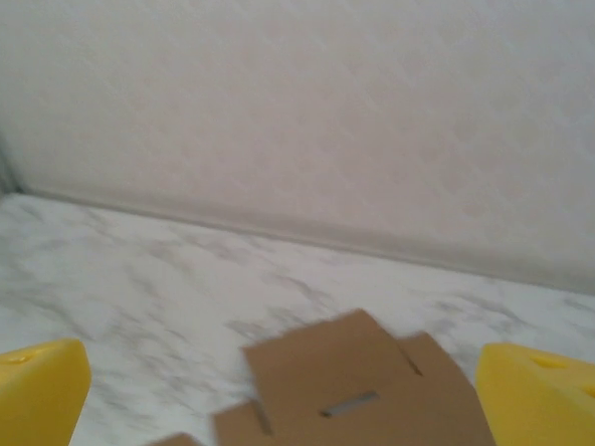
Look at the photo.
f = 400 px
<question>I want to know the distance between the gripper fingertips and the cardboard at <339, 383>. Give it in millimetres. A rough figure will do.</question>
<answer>346 mm</answer>
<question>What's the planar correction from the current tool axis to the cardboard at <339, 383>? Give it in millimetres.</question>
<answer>57 mm right, 259 mm down</answer>
